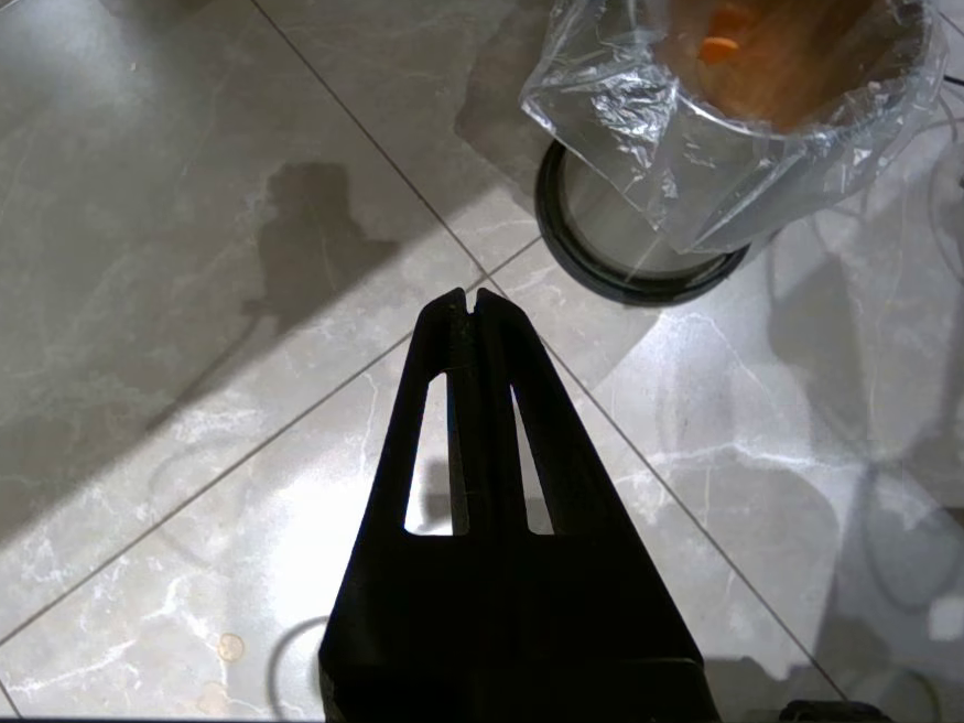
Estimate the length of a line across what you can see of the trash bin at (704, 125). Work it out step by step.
True size ~ 23.6 cm
Endpoints: (543, 125), (917, 125)
Apparent size = 917 - 543 = 374 px
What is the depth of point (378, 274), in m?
0.749
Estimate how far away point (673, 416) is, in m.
0.708
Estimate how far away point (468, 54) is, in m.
0.816
